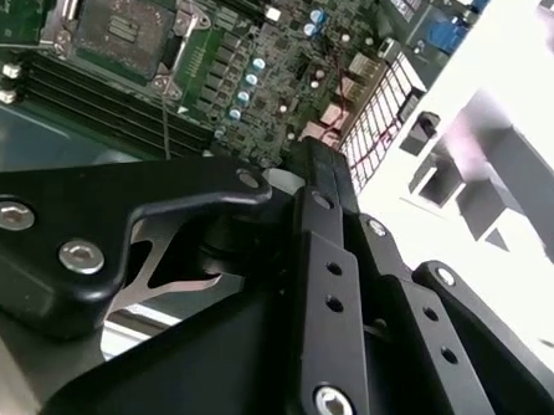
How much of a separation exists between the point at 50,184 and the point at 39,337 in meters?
0.03

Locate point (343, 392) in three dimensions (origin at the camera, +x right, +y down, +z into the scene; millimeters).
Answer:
(9, 25, 66)

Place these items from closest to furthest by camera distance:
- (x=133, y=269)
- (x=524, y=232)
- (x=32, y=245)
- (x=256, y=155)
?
(x=32, y=245) < (x=133, y=269) < (x=256, y=155) < (x=524, y=232)

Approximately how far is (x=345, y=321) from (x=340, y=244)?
0.093 ft

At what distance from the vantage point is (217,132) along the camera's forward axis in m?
0.36

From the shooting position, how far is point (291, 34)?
32.8 centimetres

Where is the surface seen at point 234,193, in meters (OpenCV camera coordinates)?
(-0.009, -0.003, 0.105)

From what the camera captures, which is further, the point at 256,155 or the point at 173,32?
the point at 256,155

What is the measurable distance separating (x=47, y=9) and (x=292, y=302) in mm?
327

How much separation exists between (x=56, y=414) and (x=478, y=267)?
45.3cm

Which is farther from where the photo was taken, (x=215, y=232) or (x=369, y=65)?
(x=369, y=65)

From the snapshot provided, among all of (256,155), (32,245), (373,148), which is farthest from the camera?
(256,155)

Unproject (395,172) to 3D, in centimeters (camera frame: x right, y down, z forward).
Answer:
(5.1, -1.5, 21.2)

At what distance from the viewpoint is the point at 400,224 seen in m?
0.43

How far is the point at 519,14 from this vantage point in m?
0.17

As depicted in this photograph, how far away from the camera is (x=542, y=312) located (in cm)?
48.1

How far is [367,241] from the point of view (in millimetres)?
115

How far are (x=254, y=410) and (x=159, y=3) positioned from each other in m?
0.31

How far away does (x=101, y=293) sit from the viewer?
70 mm

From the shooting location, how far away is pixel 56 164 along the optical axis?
338 mm

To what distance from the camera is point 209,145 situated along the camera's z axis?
1.220 feet

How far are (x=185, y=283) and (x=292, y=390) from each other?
49mm

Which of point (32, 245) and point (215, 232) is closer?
point (32, 245)
